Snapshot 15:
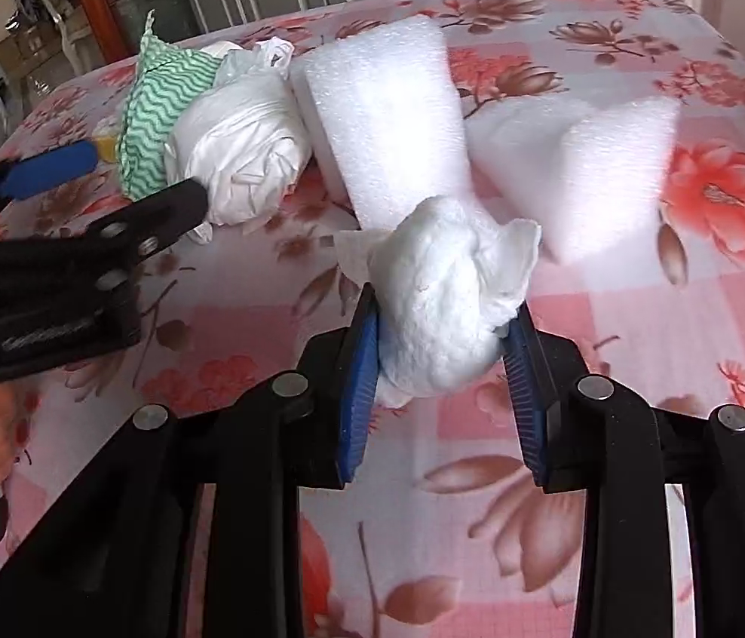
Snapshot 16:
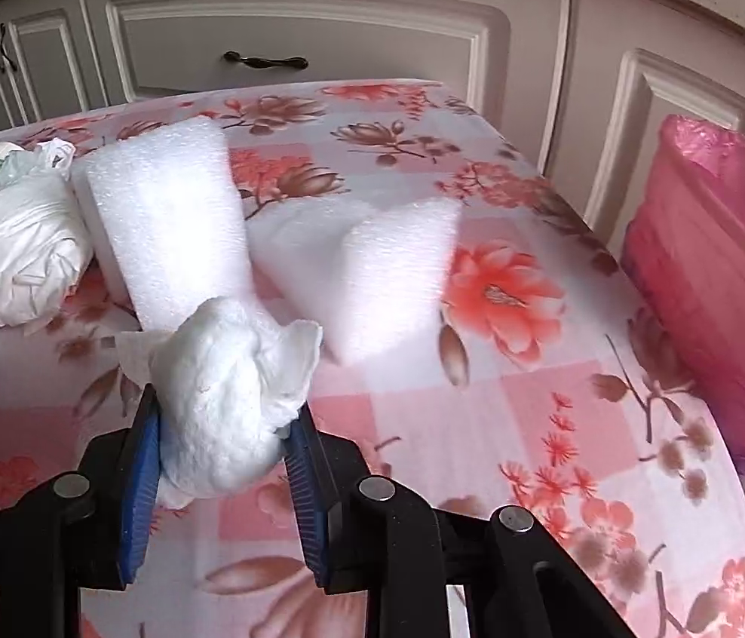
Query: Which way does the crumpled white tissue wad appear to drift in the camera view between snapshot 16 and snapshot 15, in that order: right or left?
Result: right
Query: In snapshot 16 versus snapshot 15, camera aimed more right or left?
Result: right
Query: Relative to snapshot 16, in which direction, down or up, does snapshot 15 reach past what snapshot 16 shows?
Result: down
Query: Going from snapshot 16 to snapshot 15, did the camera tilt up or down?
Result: down
